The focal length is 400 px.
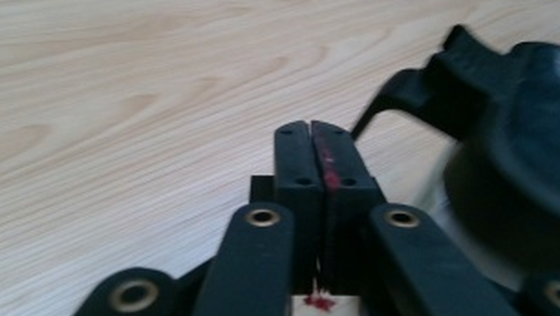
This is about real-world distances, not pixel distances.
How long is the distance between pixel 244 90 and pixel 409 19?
16.5 cm

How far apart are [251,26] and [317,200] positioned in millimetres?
199

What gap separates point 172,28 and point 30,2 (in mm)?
85

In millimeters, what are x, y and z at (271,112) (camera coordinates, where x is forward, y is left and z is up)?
(205, 4, 24)

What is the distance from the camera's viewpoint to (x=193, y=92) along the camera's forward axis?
0.203 metres

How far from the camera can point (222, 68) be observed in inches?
8.68

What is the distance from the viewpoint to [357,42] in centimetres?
26.6

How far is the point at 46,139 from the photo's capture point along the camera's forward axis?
0.167 meters

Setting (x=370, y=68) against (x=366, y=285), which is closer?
(x=366, y=285)

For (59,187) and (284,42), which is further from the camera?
(284,42)

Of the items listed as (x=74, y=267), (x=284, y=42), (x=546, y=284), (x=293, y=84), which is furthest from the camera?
(x=284, y=42)

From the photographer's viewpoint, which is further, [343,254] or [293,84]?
[293,84]

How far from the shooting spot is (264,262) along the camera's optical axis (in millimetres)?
62

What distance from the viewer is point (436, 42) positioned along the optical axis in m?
0.287

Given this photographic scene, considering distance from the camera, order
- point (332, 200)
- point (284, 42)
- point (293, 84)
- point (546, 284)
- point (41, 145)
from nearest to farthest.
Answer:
point (546, 284)
point (332, 200)
point (41, 145)
point (293, 84)
point (284, 42)

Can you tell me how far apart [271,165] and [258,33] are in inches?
4.23

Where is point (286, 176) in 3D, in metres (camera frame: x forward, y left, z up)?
(0.085, -0.001, -0.004)

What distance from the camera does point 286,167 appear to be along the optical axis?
3.51 inches

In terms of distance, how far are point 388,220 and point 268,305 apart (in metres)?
0.030

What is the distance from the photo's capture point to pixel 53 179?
15.6 centimetres

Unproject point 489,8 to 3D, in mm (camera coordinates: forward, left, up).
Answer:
(348, -186, 133)

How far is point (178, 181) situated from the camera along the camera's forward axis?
0.167 meters

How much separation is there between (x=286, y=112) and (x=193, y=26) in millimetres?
89
